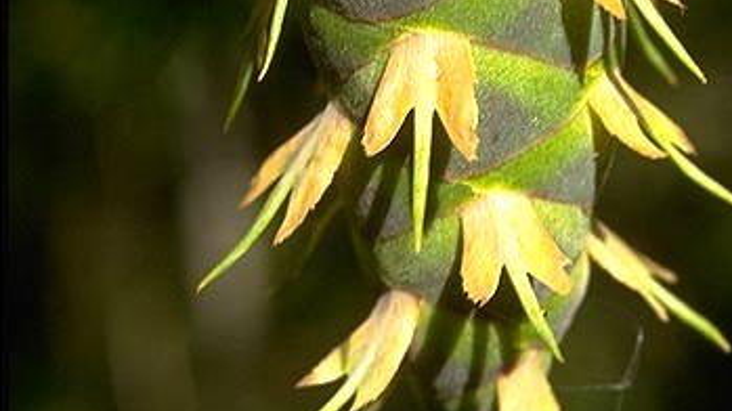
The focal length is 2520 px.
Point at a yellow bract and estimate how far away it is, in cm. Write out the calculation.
Location: (424, 95)
Edge pixels: (418, 250), (435, 32)
Apparent size = sqrt((435 - 418)^2 + (250 - 32)^2) = 219 px
Actual size: about 1.4 cm
Depth = focal length * actual size / apparent size = 2520 * 1.4 / 219 = 16.1 cm
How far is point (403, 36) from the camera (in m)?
0.169
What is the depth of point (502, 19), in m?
0.169
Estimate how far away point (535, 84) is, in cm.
17.2
